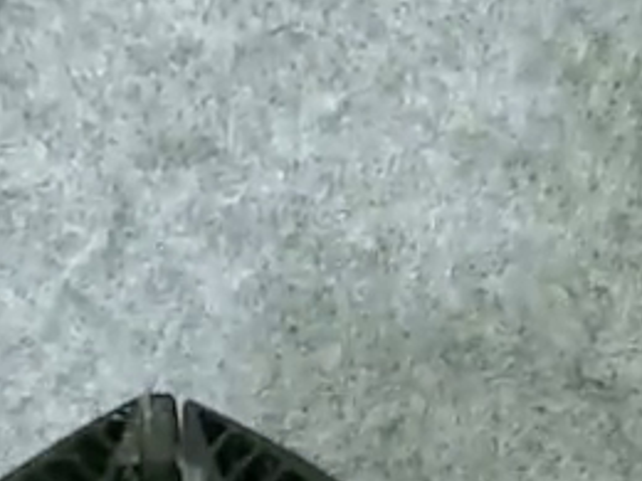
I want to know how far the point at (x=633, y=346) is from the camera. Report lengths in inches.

That's 6.4 inches.

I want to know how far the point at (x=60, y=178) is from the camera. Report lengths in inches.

That's 5.8 inches.

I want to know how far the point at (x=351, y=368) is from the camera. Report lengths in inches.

That's 6.1 inches.

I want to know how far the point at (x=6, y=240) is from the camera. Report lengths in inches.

That's 5.8 inches.

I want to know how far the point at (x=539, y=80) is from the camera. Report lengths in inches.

That's 6.4 inches.

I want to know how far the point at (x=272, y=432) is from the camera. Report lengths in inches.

That's 6.0 inches.

